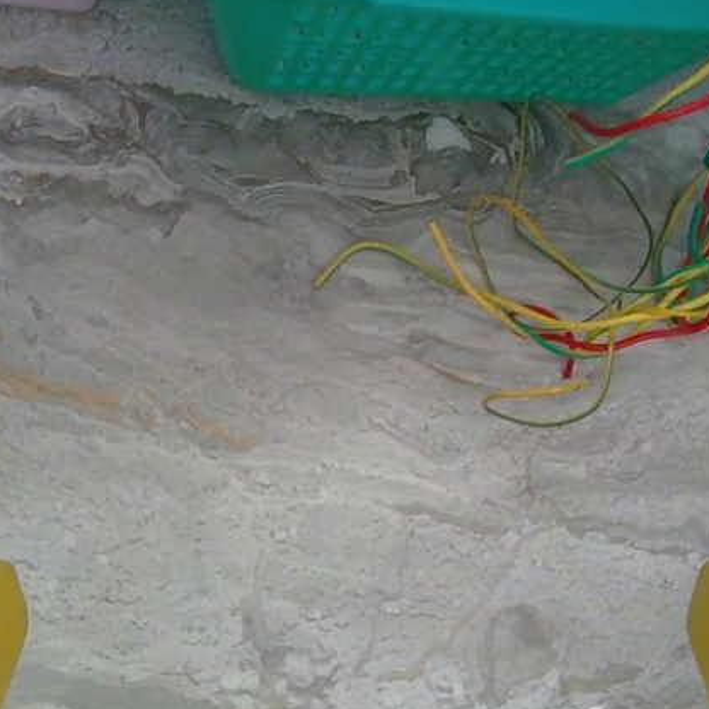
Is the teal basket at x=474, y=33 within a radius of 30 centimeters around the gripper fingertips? Yes
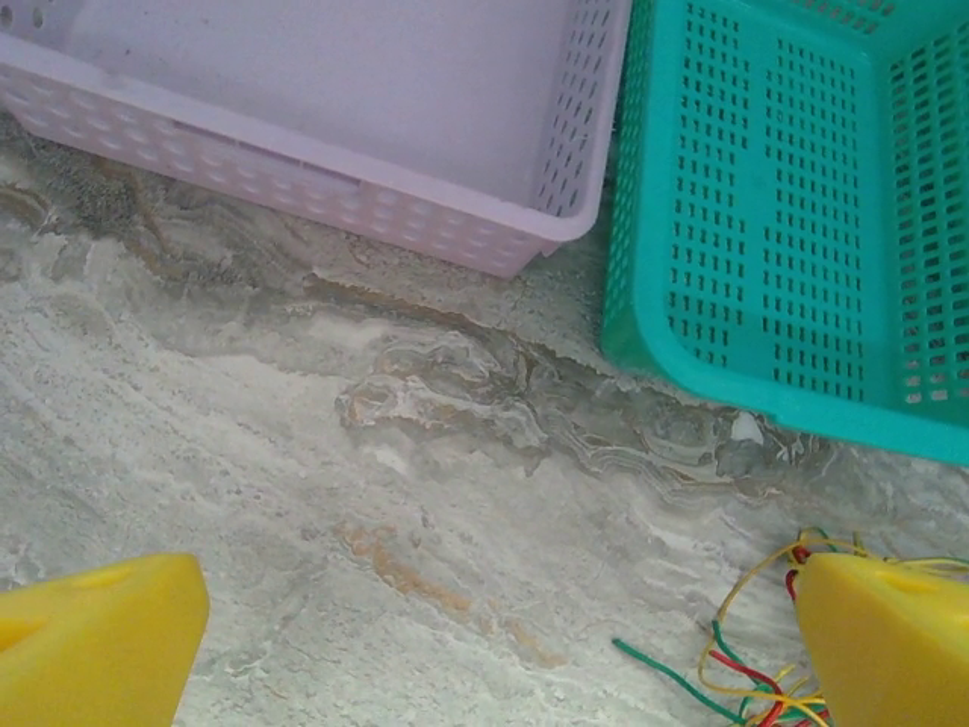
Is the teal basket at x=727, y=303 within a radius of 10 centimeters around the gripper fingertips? No
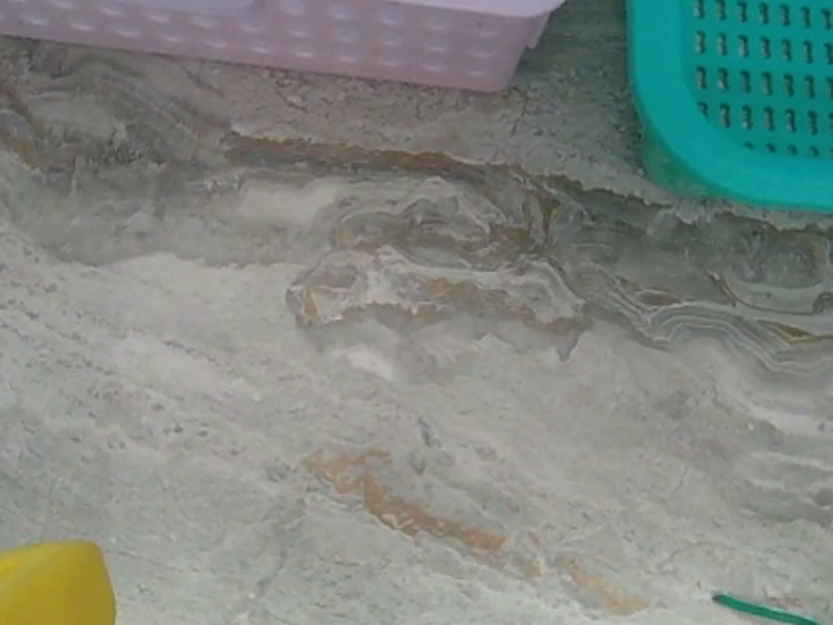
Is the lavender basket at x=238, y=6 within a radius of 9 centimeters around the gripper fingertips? No
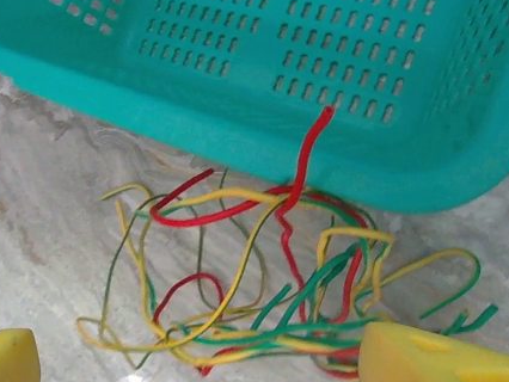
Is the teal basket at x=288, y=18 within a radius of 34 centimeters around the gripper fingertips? Yes
